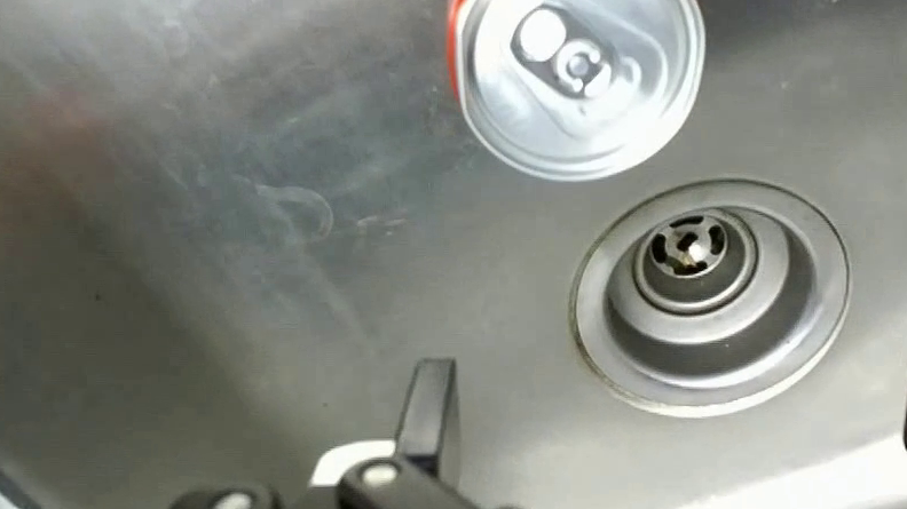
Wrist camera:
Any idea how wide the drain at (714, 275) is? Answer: 10.9 centimeters
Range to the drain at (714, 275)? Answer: 33.0 centimeters
